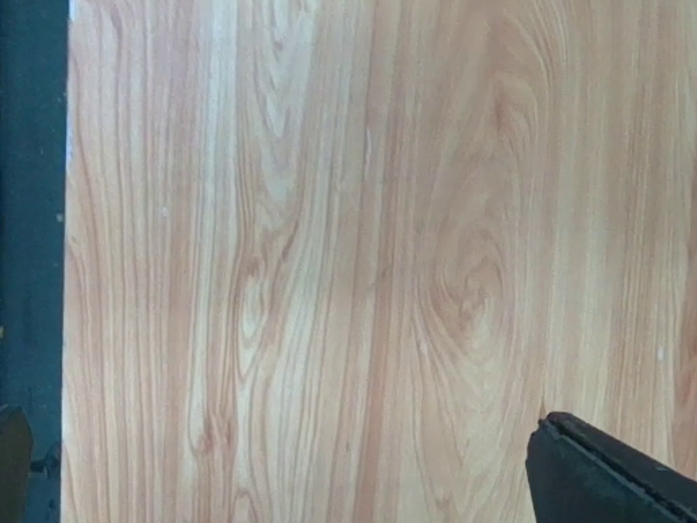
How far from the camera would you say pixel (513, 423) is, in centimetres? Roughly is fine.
37

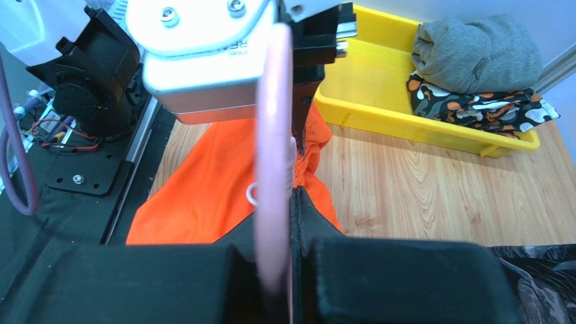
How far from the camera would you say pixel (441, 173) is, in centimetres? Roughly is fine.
47

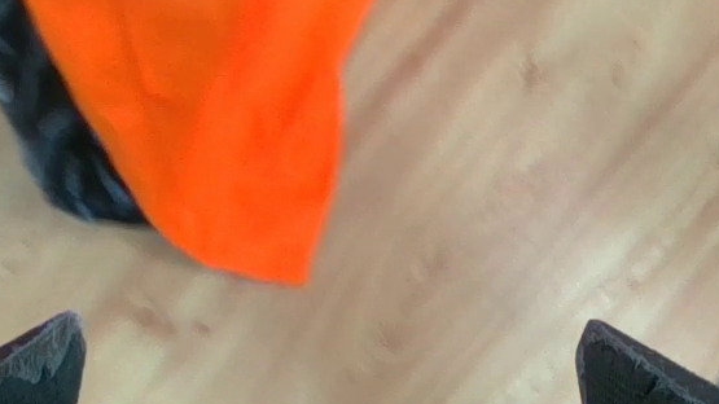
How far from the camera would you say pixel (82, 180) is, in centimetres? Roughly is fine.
47

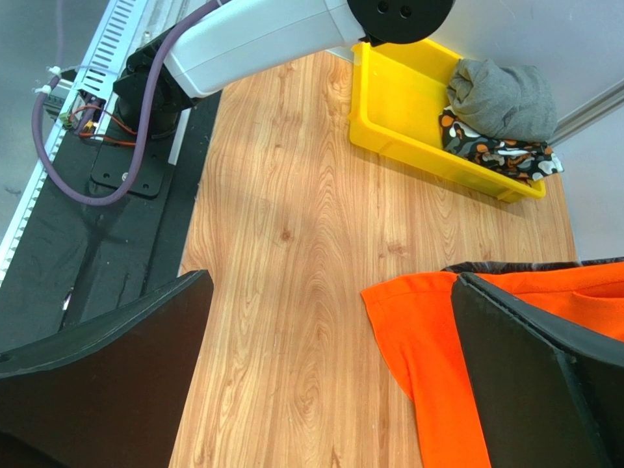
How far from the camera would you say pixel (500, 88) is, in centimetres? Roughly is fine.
63

